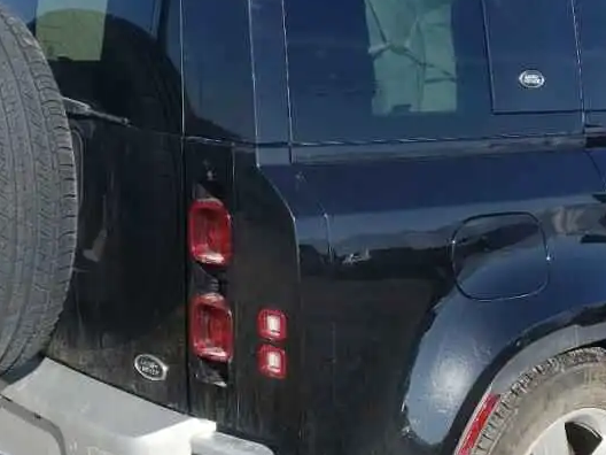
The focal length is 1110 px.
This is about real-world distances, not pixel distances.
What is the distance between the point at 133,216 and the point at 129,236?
0.17 ft

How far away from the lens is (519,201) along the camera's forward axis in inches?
103

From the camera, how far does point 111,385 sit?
2755mm

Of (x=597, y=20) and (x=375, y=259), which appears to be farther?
(x=597, y=20)

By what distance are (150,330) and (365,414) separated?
55cm

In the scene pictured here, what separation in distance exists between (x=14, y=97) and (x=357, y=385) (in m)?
1.00

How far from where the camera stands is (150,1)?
2.54 meters

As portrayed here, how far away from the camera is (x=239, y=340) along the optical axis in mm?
2404

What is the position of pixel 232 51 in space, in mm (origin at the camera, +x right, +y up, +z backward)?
(-144, 370, -2398)

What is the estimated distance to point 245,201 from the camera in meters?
2.34

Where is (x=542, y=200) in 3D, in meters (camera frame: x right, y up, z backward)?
(0.58, 0.07, -2.65)

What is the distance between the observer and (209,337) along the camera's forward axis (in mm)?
2476

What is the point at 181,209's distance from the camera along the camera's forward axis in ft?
8.12

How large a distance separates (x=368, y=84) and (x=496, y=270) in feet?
1.68

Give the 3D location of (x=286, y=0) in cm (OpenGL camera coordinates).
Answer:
(-3, 49, -243)

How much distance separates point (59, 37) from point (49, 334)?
0.73 meters

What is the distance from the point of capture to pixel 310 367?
2334 millimetres

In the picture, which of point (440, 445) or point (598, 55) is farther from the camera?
point (598, 55)

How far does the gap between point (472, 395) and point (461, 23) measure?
907mm

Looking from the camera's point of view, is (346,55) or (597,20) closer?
(346,55)

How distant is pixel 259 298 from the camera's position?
2349 mm
